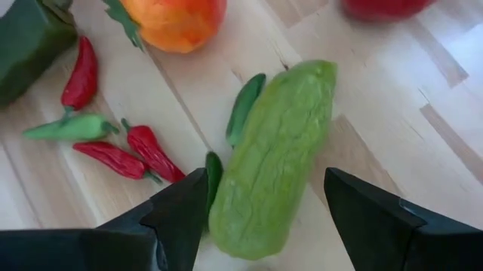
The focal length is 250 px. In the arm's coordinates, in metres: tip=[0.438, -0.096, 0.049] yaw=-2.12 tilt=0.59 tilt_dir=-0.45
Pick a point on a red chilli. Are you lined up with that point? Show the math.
Red chilli: pixel (143, 143)
Spot straight below the gripper: (266, 181)
Error right in the picture ≈ -0.077 m
Error up in the picture ≈ 0.027 m
Picture right, in the arm's axes = (cos(yaw), sin(yaw)) = (cos(-2.12), sin(-2.12)) = (-0.522, -0.853)
Picture up, in the arm's axes = (-sin(yaw), cos(yaw)) = (0.853, -0.522)
Move = error right * picture right + error up * picture up = -0.077 * (-0.522, -0.853) + 0.027 * (0.853, -0.522) = (0.063, 0.052) m
Target = tip + move = (0.438, -0.096) + (0.063, 0.052) = (0.501, -0.044) m
Distance to move = sqrt(0.063^2 + 0.052^2) = 0.082 m
Lined up (within 0.02 m)? 0.082 >= 0.02, so no
